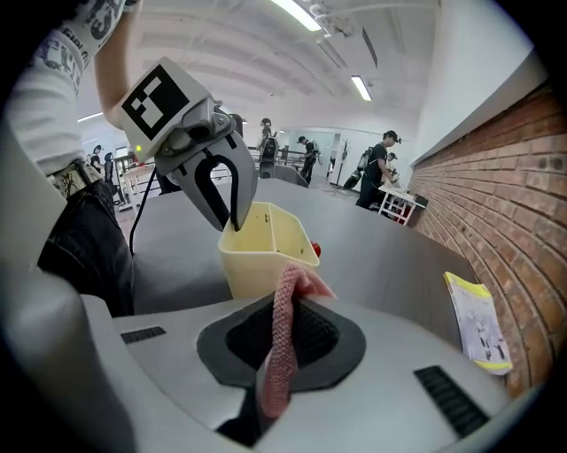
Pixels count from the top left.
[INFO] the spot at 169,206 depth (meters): 0.40
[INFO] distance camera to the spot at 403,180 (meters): 3.28
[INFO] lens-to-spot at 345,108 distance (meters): 3.60
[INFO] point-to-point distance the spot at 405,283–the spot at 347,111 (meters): 5.67
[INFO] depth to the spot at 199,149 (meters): 0.12
